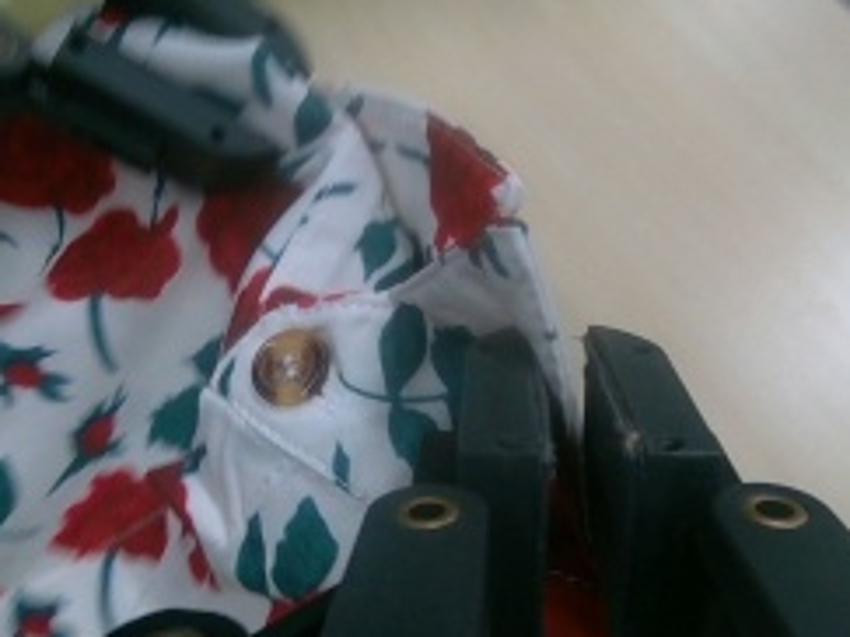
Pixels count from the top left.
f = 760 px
Input: Is a button visible?
Output: Yes.
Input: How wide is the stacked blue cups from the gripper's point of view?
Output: Stacked blue cups not found.
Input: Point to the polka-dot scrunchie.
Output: Not visible.
